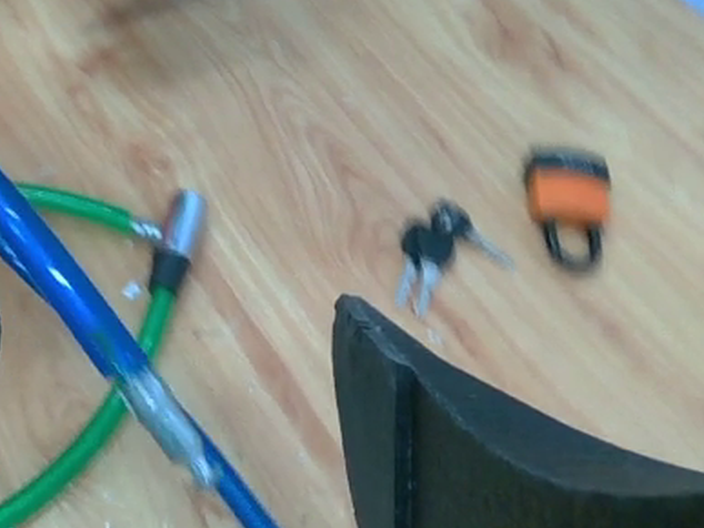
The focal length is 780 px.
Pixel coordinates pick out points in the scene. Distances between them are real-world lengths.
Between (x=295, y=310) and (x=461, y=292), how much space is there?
0.09 metres

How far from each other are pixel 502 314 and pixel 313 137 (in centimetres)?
15.0

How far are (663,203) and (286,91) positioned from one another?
239 millimetres

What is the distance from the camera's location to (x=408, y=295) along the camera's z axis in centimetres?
44.0

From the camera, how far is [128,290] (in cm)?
39.9

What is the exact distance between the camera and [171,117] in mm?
464

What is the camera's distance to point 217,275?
417mm

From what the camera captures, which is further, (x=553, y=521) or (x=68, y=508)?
(x=68, y=508)

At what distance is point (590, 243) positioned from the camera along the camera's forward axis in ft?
1.57

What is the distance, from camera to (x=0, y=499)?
0.33m

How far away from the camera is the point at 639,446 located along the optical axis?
1.403 feet

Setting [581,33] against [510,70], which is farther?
[581,33]

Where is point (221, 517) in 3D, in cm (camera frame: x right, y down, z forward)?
(-6.0, 11.4, 35.5)

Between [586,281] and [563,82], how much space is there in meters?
0.16

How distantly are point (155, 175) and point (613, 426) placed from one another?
0.901 ft

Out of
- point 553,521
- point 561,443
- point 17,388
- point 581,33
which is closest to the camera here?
point 553,521

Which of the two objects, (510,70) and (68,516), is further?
(510,70)

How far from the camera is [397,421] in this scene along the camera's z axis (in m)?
0.10

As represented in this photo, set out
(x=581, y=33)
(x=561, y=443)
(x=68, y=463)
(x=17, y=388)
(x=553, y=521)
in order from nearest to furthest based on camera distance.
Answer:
(x=553, y=521) → (x=561, y=443) → (x=68, y=463) → (x=17, y=388) → (x=581, y=33)

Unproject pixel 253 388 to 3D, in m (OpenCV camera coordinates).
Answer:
(-0.050, 0.062, 0.390)

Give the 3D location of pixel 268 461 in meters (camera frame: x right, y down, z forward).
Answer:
(-0.041, 0.093, 0.374)

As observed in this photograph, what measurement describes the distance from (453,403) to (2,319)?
0.34 m

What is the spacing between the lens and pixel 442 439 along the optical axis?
0.286 feet
